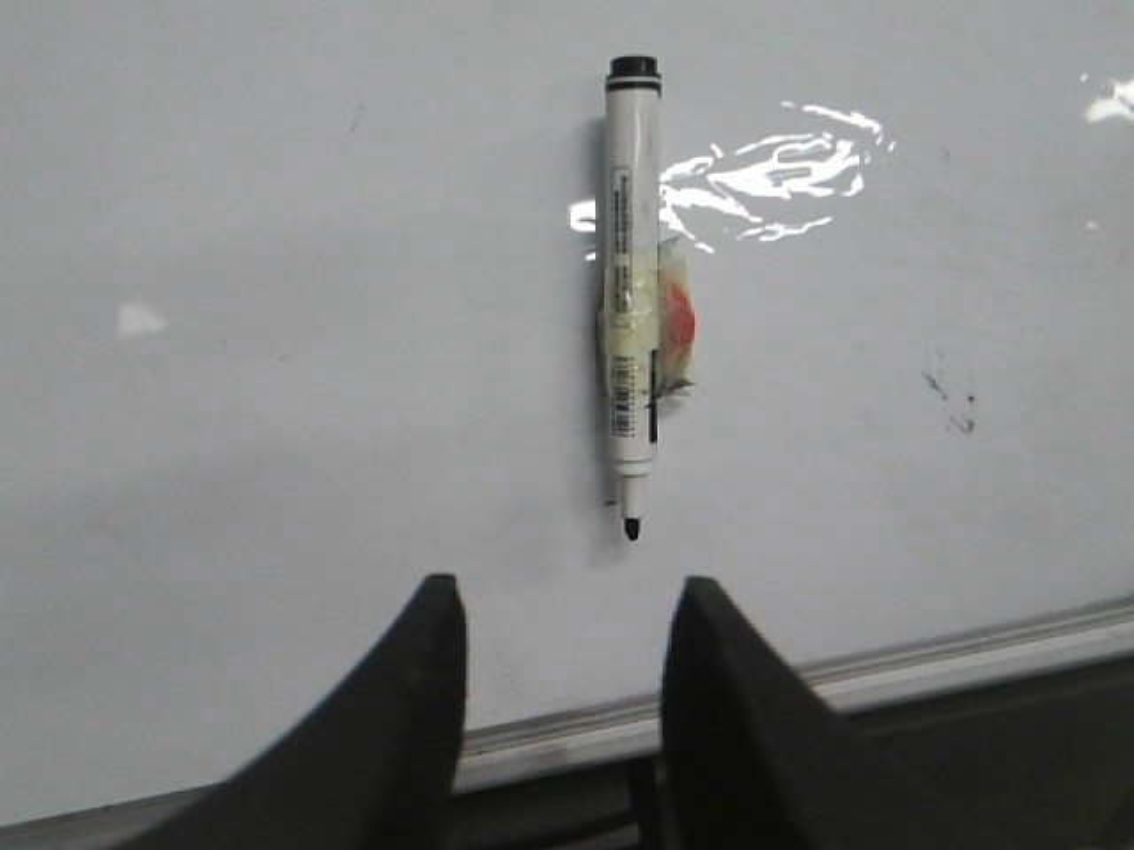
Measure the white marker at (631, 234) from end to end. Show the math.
Real size ~ 13.9 cm
Opposite edges: (631, 57), (631, 539)
Size in pixels = 539 - 57 = 482 px
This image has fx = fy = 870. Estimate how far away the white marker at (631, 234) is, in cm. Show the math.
Depth = focal length * real size / size in pixels = 870 * 13.9 / 482 = 25.1 cm
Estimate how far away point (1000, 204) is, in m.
0.271
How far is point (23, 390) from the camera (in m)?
0.265
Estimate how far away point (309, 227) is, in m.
0.261
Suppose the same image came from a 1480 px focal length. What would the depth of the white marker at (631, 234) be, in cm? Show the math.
Depth = focal length * real size / size in pixels = 1480 * 13.9 / 482 = 42.7 cm
